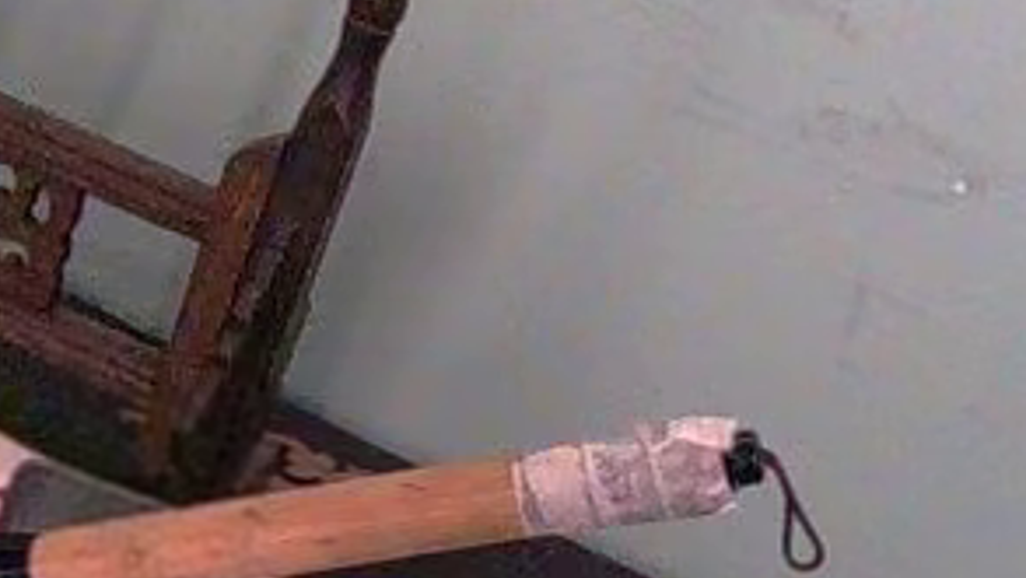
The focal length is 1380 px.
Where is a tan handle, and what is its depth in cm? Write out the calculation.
Location: (670, 471)
Opposite edges: (29, 568), (721, 463)
Size in pixels = sqrt((721 - 29)^2 + (568 - 463)^2) = 700 px
Real size ≈ 11.1 cm
Depth = focal length * real size / size in pixels = 1380 * 11.1 / 700 = 21.9 cm
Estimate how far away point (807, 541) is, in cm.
43.3
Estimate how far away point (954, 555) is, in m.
0.422
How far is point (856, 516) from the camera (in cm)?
42.6
